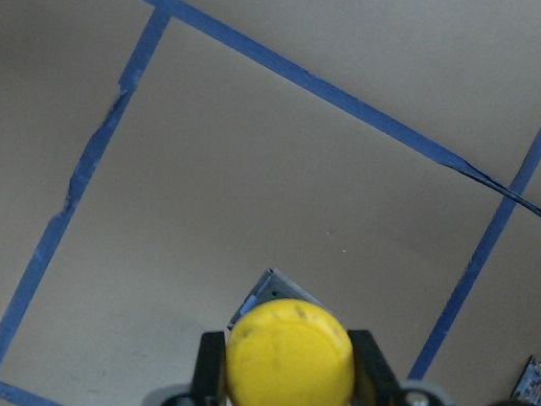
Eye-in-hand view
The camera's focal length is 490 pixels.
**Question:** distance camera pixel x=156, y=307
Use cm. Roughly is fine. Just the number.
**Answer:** 29

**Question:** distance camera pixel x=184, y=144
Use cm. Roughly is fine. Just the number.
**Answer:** 28

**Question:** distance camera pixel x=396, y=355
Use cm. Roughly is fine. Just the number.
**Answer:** 31

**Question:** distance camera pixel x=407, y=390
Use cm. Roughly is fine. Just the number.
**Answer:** 12

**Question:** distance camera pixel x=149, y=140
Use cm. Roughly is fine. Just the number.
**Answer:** 27

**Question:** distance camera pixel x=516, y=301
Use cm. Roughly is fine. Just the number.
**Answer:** 32

